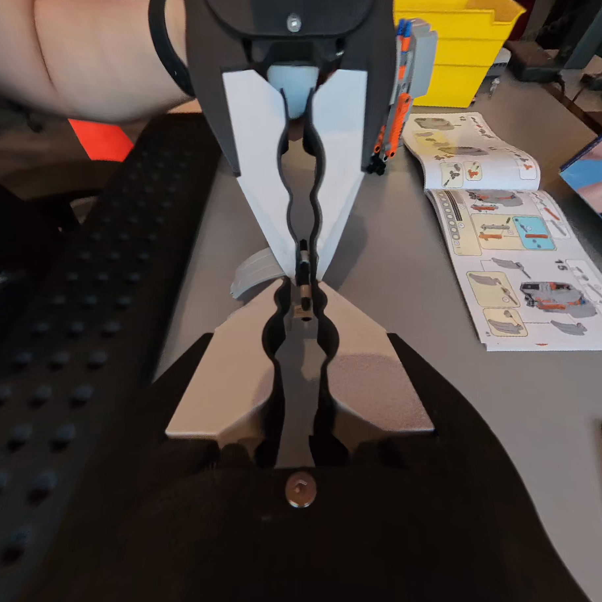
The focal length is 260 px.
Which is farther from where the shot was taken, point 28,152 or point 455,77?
point 28,152

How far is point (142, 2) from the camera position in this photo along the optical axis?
209 mm

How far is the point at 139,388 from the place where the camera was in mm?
169

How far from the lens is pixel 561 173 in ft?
0.88

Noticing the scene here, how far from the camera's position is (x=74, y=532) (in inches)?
1.89

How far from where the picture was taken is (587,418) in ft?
0.54

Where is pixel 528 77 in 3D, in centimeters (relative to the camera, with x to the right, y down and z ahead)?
(38.3, -37.5, 44.5)

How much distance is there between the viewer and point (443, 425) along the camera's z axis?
0.211 feet

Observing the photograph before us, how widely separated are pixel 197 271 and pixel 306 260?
12.3 centimetres

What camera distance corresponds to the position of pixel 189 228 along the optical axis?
245 millimetres

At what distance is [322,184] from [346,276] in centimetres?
10.8

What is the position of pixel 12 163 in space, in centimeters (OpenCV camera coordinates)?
(-161.2, -76.6, 152.3)

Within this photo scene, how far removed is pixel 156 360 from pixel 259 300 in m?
0.12

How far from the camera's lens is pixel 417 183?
0.30 meters

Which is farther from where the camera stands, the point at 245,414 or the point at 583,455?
the point at 583,455

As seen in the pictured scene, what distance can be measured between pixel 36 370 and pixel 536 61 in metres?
0.76

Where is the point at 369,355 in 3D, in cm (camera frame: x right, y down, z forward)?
(2.2, 1.8, 8.5)

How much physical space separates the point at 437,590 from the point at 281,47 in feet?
0.58

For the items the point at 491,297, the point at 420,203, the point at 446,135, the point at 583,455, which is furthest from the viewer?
the point at 446,135

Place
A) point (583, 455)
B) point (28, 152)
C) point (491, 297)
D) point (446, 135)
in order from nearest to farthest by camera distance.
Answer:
point (583, 455)
point (491, 297)
point (446, 135)
point (28, 152)

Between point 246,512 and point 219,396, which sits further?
point 219,396

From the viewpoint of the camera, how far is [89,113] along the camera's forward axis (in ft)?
0.94
